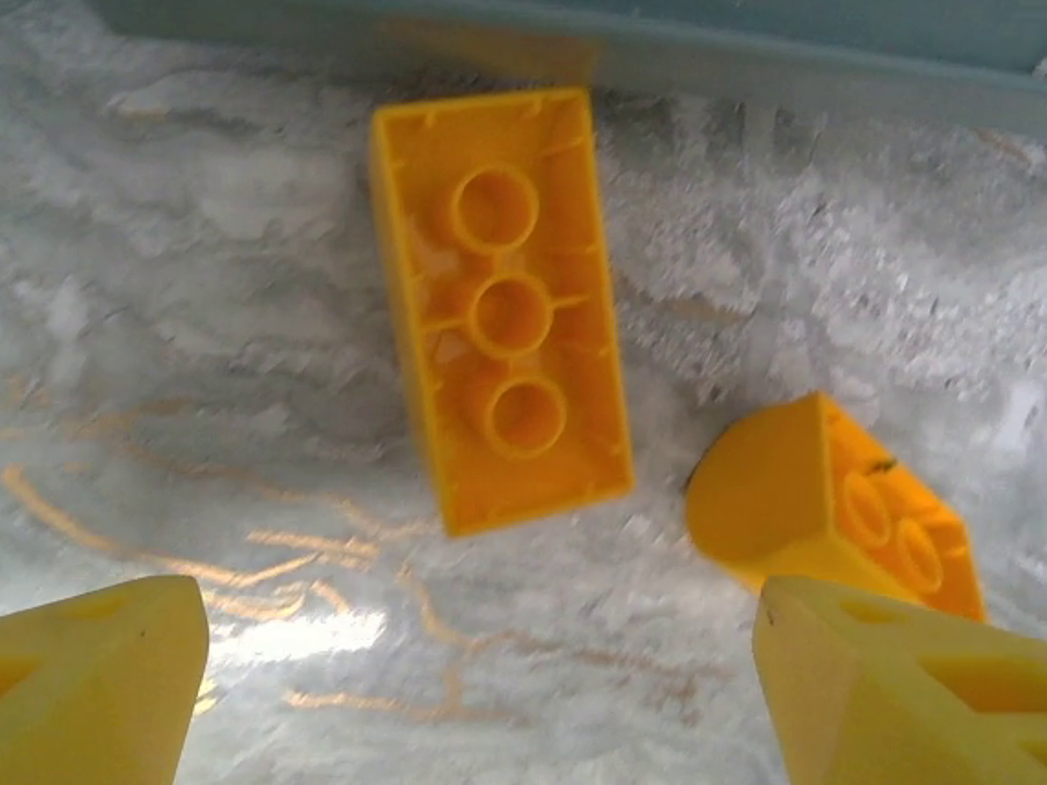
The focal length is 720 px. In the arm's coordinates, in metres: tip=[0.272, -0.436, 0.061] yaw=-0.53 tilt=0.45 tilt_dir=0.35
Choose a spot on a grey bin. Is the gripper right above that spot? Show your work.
Grey bin: at (699, 15)
Going straight down, the gripper lands at: (414, 518)
Gap right in the picture ≈ 0.024 m
Gap up in the picture ≈ 0.074 m
Picture right, in the arm's axes = (cos(yaw), sin(yaw)) = (cos(-0.53), sin(-0.53)) = (0.863, -0.506)
Picture up, in the arm's axes = (-sin(yaw), cos(yaw)) = (0.506, 0.863)
Move = gap right × picture right + gap up × picture up = 0.024 × (0.863, -0.506) + 0.074 × (0.506, 0.863) = (0.058, 0.052) m
Goal = tip + move = (0.272, -0.436) + (0.058, 0.052) = (0.330, -0.384) m
Length of the move = √(0.058² + 0.052²) = 0.078 m
Lined up (within 0.02 m)? 0.078 ≥ 0.02, so no
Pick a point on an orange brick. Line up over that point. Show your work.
Orange brick: at (501, 309)
Going straight down, the gripper lands at: (414, 518)
Gap right in the picture ≈ 0.011 m
Gap up in the picture ≈ 0.039 m
Picture right, in the arm's axes = (cos(yaw), sin(yaw)) = (cos(-0.53), sin(-0.53)) = (0.863, -0.506)
Picture up, in the arm's axes = (-sin(yaw), cos(yaw)) = (0.506, 0.863)
Move = gap right × picture right + gap up × picture up = 0.011 × (0.863, -0.506) + 0.039 × (0.506, 0.863) = (0.029, 0.028) m
Goal = tip + move = (0.272, -0.436) + (0.029, 0.028) = (0.301, -0.408) m
Length of the move = √(0.029² + 0.028²) = 0.040 m
Lined up before the move (within 0.02 m)? 0.040 ≥ 0.02, so no
